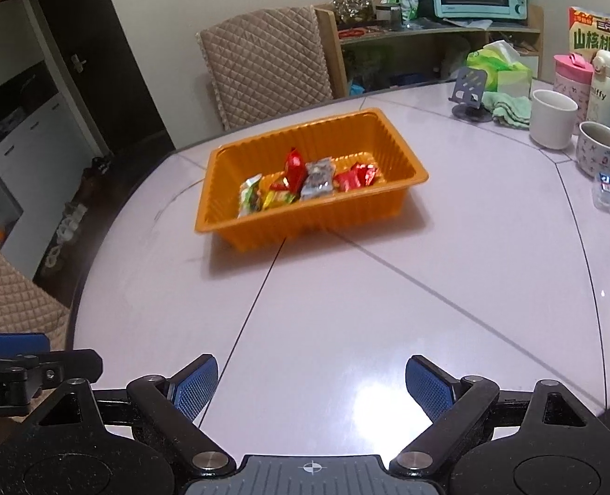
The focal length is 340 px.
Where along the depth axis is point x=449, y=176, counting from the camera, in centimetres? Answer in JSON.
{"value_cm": 47.1}
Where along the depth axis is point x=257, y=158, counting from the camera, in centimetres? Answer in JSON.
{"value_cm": 54.5}
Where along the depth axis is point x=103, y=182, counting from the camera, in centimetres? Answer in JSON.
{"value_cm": 257.6}
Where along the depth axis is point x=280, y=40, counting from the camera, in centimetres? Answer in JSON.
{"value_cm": 111.2}
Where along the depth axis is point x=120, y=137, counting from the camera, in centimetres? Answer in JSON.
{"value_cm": 287.1}
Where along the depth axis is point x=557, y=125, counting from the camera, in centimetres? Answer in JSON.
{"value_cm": 43.2}
